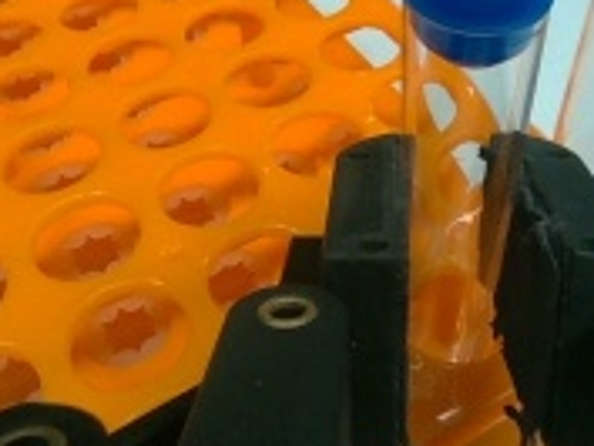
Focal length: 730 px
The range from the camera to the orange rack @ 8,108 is 157 mm.
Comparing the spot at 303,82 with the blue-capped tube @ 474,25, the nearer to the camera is the blue-capped tube @ 474,25.
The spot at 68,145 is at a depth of 147 mm.
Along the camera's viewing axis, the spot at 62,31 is 171 mm out.
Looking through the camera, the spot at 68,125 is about 150 mm away.
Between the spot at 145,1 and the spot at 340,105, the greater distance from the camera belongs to the spot at 145,1.
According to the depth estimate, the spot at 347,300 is 74 mm from the camera.
